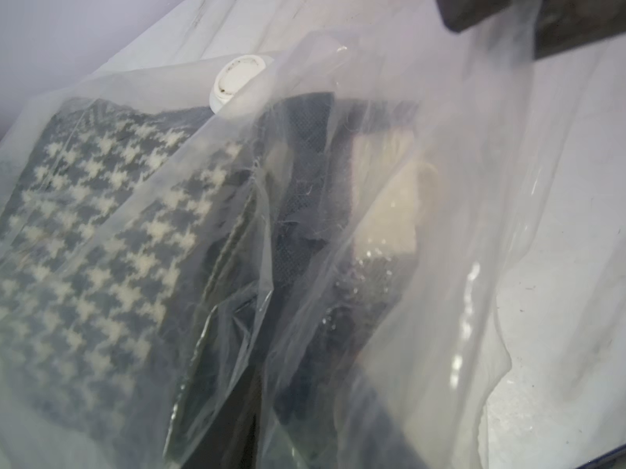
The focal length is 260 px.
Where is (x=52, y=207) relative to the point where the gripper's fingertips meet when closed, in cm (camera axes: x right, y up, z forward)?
(-19.7, 6.9, 10.0)

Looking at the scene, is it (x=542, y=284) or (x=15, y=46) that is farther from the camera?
(x=15, y=46)

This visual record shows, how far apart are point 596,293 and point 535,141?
13.7cm

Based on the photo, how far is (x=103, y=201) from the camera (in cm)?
18.3

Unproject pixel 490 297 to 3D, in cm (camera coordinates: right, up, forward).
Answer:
(15.6, -5.2, 23.5)

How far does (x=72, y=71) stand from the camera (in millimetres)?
457

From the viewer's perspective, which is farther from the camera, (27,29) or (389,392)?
(27,29)

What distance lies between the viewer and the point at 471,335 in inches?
9.06

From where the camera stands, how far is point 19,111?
0.471m

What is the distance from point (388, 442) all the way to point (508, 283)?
0.231 m

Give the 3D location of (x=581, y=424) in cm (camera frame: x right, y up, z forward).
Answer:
(20.1, -13.3, 20.2)

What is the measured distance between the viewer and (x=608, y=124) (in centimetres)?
24.7

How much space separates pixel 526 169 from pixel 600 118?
0.079 metres

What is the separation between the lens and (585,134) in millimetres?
250

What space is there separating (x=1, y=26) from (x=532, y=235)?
2.437 feet

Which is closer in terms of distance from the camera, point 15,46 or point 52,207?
point 52,207

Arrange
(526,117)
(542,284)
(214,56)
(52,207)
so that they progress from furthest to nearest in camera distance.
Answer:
(214,56), (526,117), (542,284), (52,207)

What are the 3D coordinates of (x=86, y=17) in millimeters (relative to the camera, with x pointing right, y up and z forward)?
(-366, 329, 411)

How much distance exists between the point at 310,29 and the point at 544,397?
45.6 centimetres

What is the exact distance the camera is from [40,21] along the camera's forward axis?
39.4 centimetres

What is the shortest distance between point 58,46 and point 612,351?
78.9 centimetres

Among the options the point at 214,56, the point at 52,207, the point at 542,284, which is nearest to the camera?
the point at 52,207

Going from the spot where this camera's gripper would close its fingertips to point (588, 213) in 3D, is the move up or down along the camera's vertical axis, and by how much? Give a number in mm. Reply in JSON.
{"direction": "up", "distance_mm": 66}

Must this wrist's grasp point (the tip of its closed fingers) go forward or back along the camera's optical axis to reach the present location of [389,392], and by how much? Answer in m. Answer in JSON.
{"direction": "forward", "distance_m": 0.125}

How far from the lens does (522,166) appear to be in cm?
25.6

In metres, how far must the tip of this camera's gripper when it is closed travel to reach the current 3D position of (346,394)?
0.121

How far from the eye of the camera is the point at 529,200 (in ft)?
0.811
